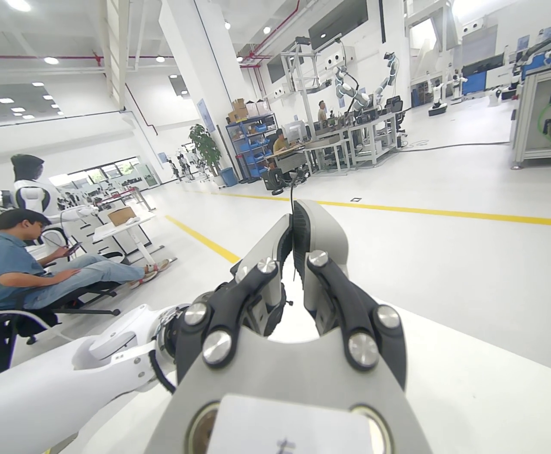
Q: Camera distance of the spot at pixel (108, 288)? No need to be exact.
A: 2.1 m
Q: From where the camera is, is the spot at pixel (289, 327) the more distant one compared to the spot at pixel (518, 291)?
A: no
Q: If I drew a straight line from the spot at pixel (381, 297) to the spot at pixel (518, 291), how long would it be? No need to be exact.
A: 0.7 m
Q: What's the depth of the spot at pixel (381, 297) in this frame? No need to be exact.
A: 1.3 m
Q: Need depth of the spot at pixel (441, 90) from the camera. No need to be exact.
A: 5.4 m
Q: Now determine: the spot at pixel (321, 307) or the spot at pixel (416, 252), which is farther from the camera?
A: the spot at pixel (416, 252)
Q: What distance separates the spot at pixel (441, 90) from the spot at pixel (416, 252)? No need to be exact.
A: 6.3 m
